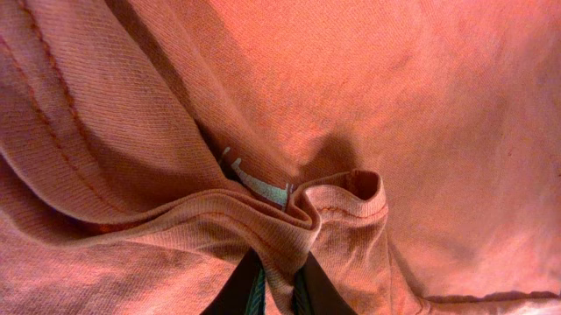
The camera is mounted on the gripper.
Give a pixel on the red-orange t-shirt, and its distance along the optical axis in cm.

column 421, row 104, 12 centimetres

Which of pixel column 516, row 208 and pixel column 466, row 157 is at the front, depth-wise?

pixel column 466, row 157

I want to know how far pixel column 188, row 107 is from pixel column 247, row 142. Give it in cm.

2

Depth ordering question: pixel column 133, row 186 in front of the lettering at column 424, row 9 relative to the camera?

not visible

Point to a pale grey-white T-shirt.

no pale grey-white T-shirt in this image

